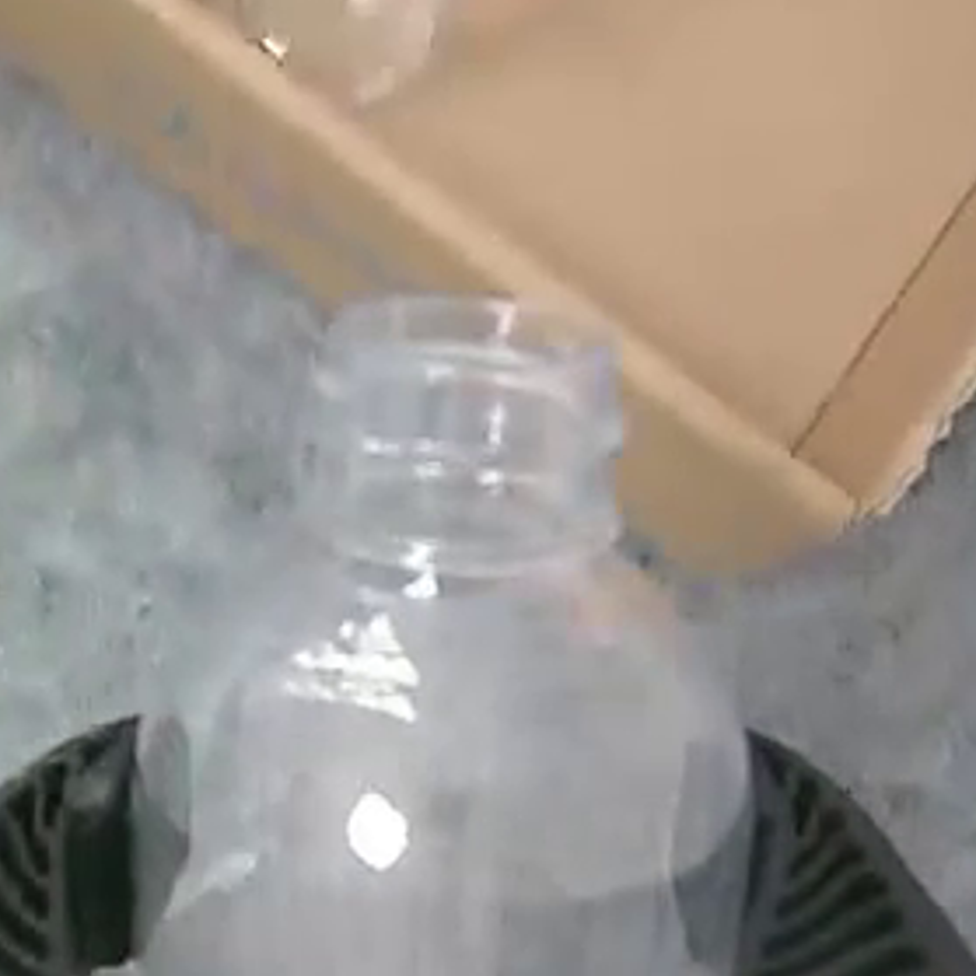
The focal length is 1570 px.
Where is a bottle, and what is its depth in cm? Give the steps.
Location: (442, 827)
Edge pixels: (138, 824), (746, 828)
Apparent size = √((746 − 138)² + (828 − 824)²) = 608 px
True size ≈ 4.5 cm
Depth = focal length × true size ÷ apparent size = 1570 × 4.5 ÷ 608 = 11.6 cm
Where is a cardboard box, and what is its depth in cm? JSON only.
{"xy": [799, 61], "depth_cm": 27.6}
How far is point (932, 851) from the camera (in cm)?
24.8
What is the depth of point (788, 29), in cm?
27.7
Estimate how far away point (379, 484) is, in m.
0.113
